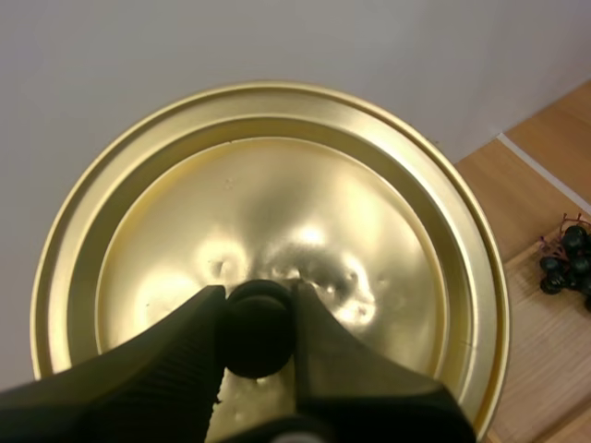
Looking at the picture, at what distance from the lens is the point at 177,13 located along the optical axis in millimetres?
179

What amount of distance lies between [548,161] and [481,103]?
19.0 cm

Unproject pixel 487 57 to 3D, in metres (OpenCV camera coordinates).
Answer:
(0.172, -0.152, 0.331)

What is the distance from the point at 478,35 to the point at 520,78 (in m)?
0.158

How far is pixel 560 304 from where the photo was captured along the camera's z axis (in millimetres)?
412

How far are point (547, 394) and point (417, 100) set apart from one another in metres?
0.333

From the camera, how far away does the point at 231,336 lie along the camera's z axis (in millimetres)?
114

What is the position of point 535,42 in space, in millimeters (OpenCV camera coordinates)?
(237, -181, 362)

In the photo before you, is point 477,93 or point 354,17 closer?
point 354,17

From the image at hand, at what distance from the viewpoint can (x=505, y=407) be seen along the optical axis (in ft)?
1.221

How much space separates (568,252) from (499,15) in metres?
0.271

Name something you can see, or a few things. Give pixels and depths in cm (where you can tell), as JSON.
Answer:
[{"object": "lid", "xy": [278, 222]}, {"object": "grapes", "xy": [568, 261], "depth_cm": 39.8}]

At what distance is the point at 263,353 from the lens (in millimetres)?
114

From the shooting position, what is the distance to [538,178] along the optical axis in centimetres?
50.0

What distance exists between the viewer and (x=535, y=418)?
0.364 m

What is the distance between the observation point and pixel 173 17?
0.180 m

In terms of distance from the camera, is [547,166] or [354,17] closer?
[354,17]

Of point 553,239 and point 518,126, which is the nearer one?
point 553,239
